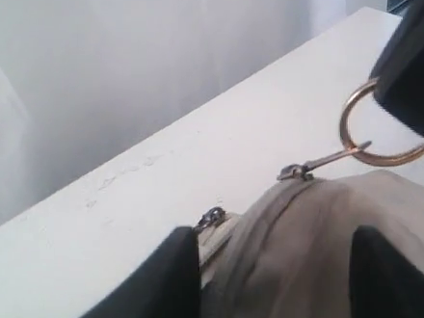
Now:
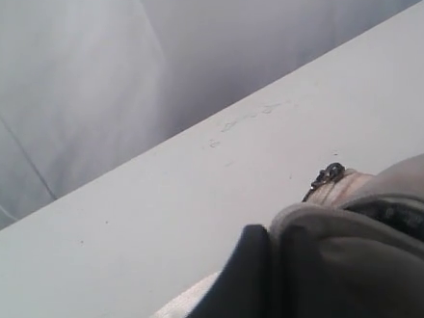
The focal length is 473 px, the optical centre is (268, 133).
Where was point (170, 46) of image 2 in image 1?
[36, 102]
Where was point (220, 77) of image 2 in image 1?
[97, 131]
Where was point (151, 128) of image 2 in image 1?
[20, 191]
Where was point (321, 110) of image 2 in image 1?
[204, 158]
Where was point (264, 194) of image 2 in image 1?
[145, 252]
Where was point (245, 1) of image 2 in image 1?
[119, 53]
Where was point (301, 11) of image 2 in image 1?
[180, 60]
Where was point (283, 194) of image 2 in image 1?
hidden
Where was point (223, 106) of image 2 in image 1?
[103, 161]
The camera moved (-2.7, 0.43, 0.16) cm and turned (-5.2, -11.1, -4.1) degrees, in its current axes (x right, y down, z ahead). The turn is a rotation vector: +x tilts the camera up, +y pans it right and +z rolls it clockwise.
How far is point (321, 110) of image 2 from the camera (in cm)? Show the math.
Match in image 1: (204, 158)
Lens distortion: small
With the camera's turn undone = (204, 158) rotated by (5.2, 11.1, 4.1) degrees = (296, 114)
Shift in x = 296 - 321 = -25 px
Pixels from centre = 296 - 268 = 28 px
Depth = (focal length * move right - pixels from centre * move ahead) / shift = (473 * (-2.7) - 28 * 0.16) / (-25) = (-1277.1 - 4.48) / (-25) = -1281.58 / (-25) = 51.3 cm
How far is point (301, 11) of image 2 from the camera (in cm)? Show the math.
Match in image 1: (180, 60)
Lens distortion: small
With the camera's turn undone = (180, 60) rotated by (5.2, 11.1, 4.1) degrees = (279, 14)
Shift in x = 279 - 301 = -22 px
Pixels from centre = 279 - 268 = 11 px
Depth = (focal length * move right - pixels from centre * move ahead) / shift = (473 * (-2.7) - 11 * 0.16) / (-22) = (-1277.1 - 1.76) / (-22) = -1278.86 / (-22) = 58.1 cm
